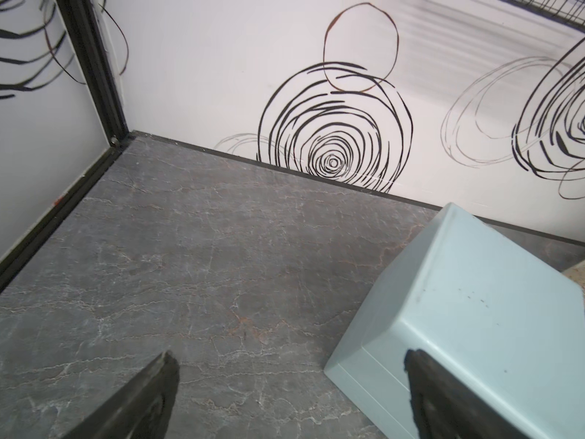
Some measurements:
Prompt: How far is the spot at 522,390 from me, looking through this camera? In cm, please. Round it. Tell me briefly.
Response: About 15 cm from the camera.

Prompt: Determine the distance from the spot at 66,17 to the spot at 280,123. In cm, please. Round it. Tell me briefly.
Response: Roughly 34 cm in a straight line.

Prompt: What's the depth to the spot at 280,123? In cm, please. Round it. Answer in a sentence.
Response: I'd estimate 48 cm.

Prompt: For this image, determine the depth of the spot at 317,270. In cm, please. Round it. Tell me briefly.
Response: Depth: 37 cm.

